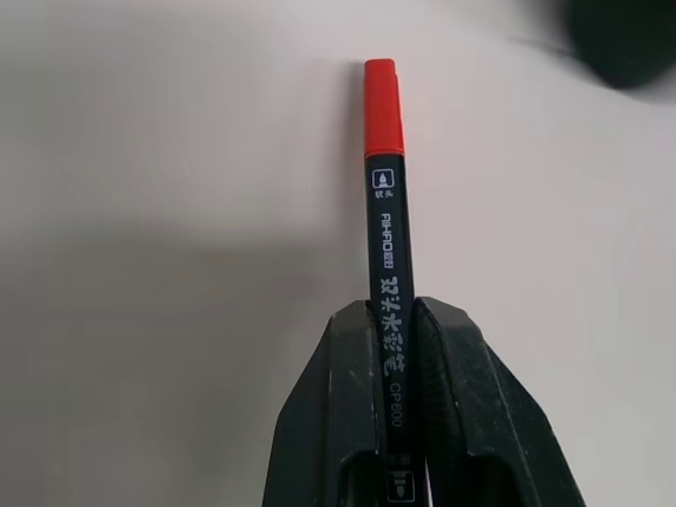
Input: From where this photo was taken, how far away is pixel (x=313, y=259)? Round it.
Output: 11 cm.
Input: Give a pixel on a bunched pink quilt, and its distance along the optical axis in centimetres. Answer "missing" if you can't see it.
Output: missing
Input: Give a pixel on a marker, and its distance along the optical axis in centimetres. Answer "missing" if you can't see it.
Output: (x=384, y=242), 9 cm
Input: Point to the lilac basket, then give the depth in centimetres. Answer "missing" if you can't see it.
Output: missing
